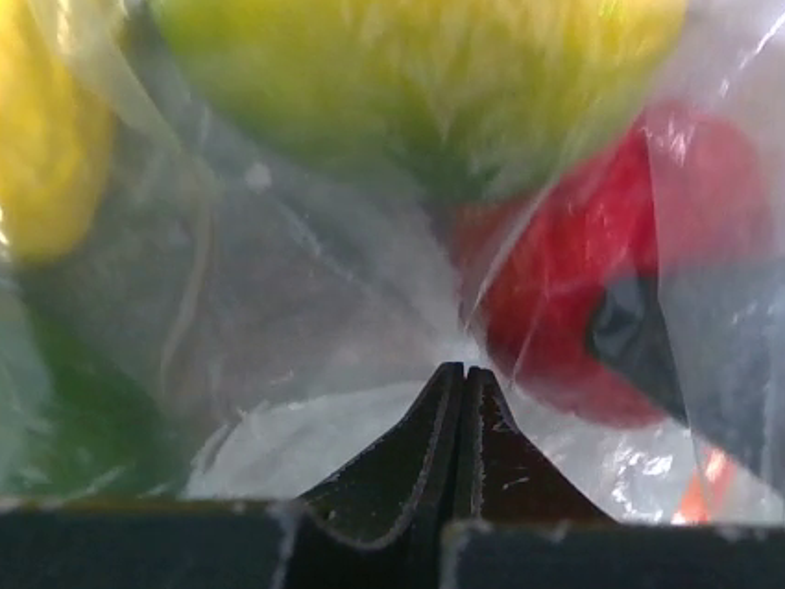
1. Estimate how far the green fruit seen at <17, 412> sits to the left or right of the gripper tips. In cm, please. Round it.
9cm to the left
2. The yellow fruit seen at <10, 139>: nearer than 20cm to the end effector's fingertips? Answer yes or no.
yes
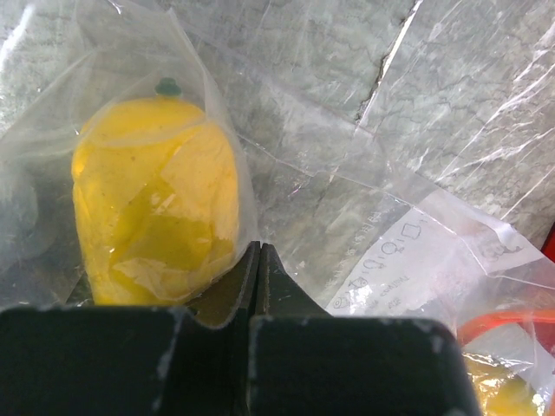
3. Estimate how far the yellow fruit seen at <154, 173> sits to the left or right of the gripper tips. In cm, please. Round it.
3cm to the left
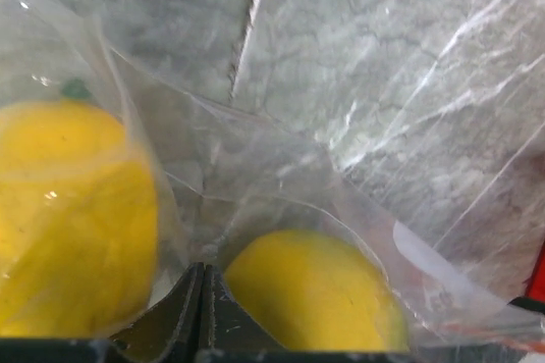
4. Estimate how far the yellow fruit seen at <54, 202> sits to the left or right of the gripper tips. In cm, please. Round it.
3cm to the left
